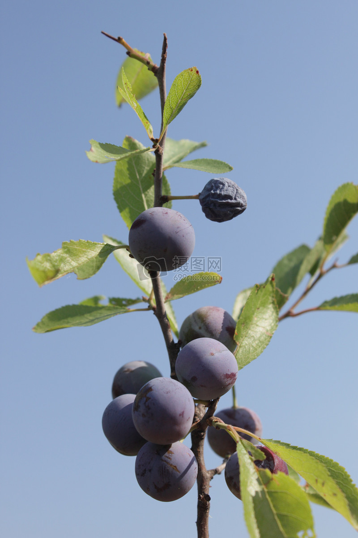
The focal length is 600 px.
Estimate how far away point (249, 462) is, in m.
0.148
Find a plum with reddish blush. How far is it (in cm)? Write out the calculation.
Location: (260, 463)
Opposite edges: (225, 478), (280, 458)
Size in the image = √((280 - 225)² + (478 - 458)²) = 59 px
Real size ≈ 1.6 cm
Distance = focal length × real size / size in the image = 600 × 1.6 / 59 = 16.3 cm
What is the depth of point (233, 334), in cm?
17.9
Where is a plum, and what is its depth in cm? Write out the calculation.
Location: (161, 239)
Opposite edges: (129, 230), (193, 248)
Size in the image = √((193 - 129)² + (248 - 230)²) = 66 px
Real size ≈ 1.8 cm
Distance = focal length × real size / size in the image = 600 × 1.8 / 66 = 16.4 cm
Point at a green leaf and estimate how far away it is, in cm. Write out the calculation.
Location: (77, 317)
Opposite edges: (35, 325), (127, 308)
Size in the image = √((127 - 35)² + (325 - 308)²) = 94 px
Real size ≈ 2.8 cm
Distance = focal length × real size / size in the image = 600 × 2.8 / 94 = 17.9 cm
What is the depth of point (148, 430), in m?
0.150
